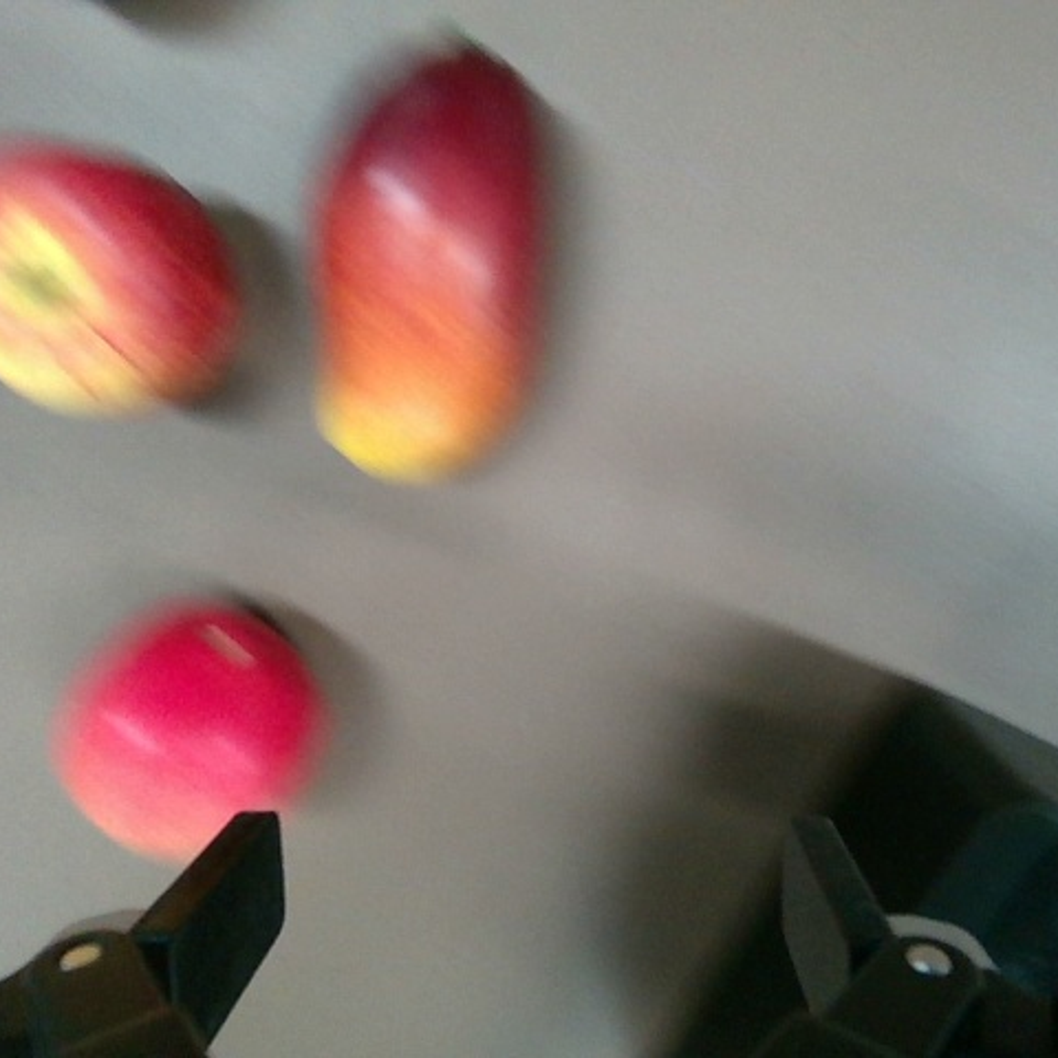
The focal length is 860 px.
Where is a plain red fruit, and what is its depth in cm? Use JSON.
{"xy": [190, 728], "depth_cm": 25.4}
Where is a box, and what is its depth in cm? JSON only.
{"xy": [1021, 884], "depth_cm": 32.4}
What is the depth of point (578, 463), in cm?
29.2
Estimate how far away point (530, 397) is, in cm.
28.7
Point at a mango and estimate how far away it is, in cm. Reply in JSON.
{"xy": [428, 263], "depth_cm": 22.2}
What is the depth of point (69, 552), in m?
0.306
